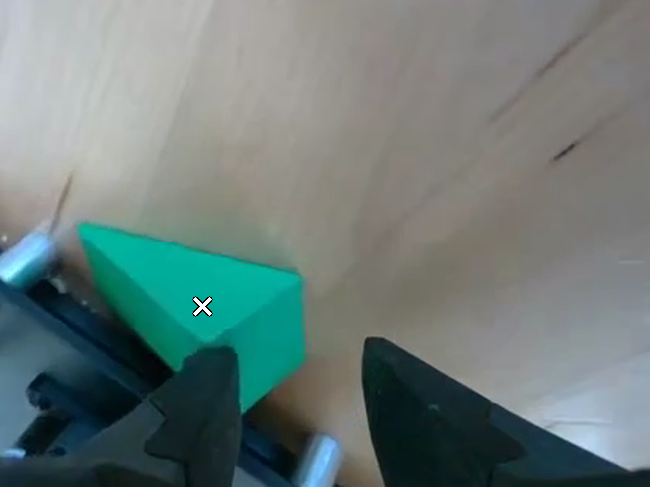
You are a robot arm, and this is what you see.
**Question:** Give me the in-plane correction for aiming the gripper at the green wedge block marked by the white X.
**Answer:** 2.1 centimetres left, 1.0 centimetres up.

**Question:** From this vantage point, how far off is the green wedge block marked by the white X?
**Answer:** Around 10.9 centimetres.

